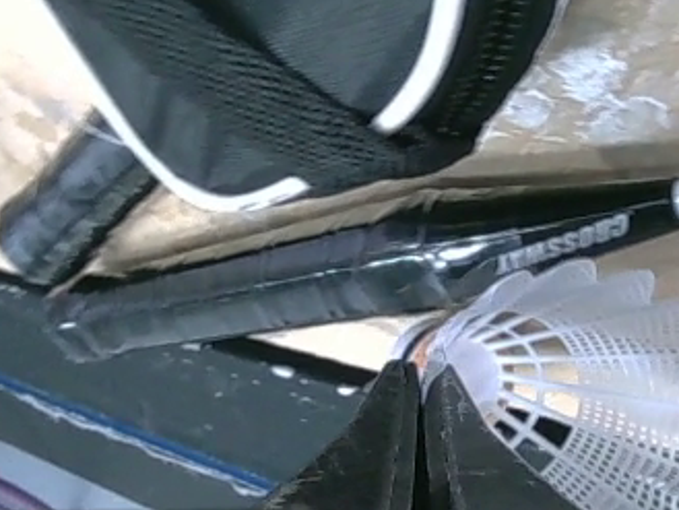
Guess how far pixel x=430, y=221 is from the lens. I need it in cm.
16.4 centimetres
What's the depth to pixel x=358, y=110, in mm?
116 millimetres
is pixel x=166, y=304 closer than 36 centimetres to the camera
Yep
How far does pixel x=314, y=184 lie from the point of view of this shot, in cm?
13.1 centimetres
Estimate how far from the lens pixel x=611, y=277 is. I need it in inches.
6.4 inches
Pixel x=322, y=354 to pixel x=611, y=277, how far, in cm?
10.2 centimetres
